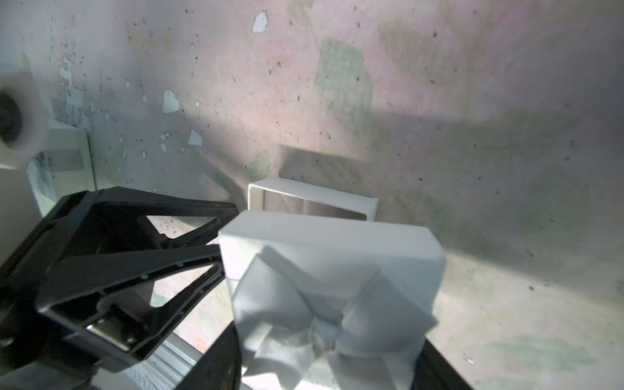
(1) How far is the surface at (x=182, y=110) from where the picture was taken?
Solution: 178mm
(2) If I'm looking through this camera, how far away is the surface at (x=564, y=306)?
Solution: 110mm
(3) Tell me by how much the surface at (x=204, y=143) is farther from the camera than the surface at (x=471, y=326).
Solution: 47mm
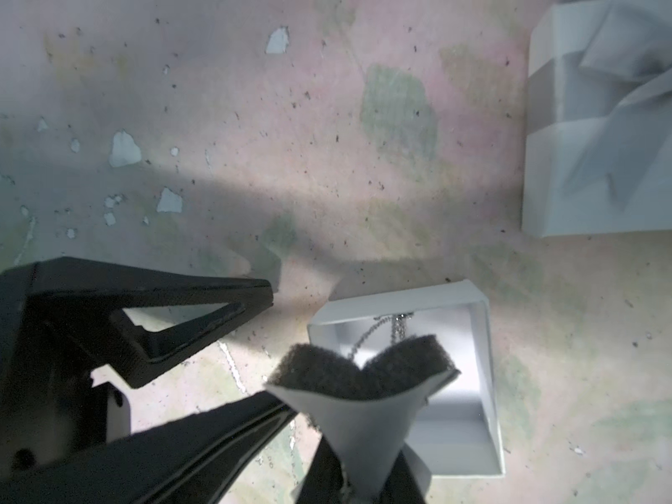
(4) How far is the surface at (x=443, y=90) from where the picture was taken?
Solution: 121mm
(5) If I'm looking through this camera, how far away is the surface at (x=665, y=353)?
Solution: 115mm
(6) Tell me by how much the surface at (x=198, y=259) is farther from the camera than the surface at (x=43, y=284).
Solution: 72mm
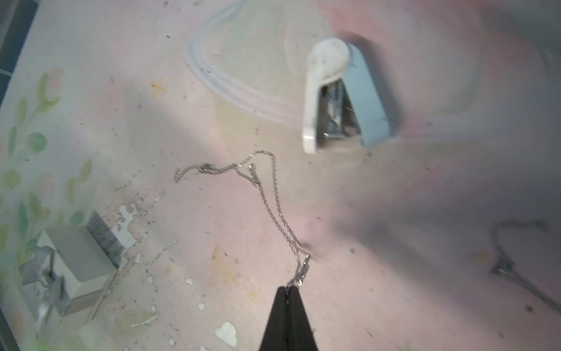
(7) How far is the surface at (x=234, y=168) from where the picture was taken?
Solution: 171mm
(8) If I'm looking through this camera, how far away is the surface at (x=91, y=165)?
Solution: 231mm
(9) Tell me by how much the surface at (x=168, y=219) is farther from the camera than the surface at (x=462, y=225).
Solution: 70mm
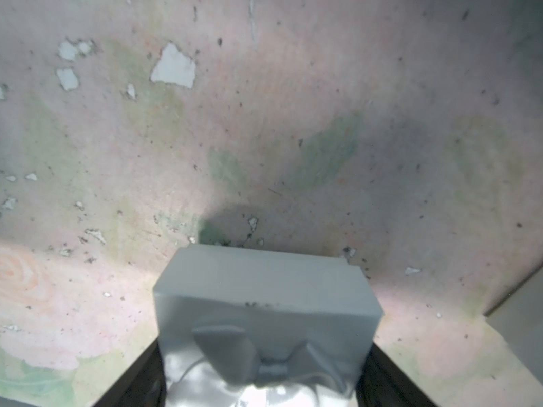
(10) How far is the surface at (x=440, y=234) from where the picture was taken?
Solution: 105mm
(11) If I'm looking through this camera, how far away is the surface at (x=435, y=211)?
Solution: 102mm
(12) Tell me by how much the surface at (x=126, y=343) is farther from the camera than the surface at (x=93, y=135).
Solution: 38mm
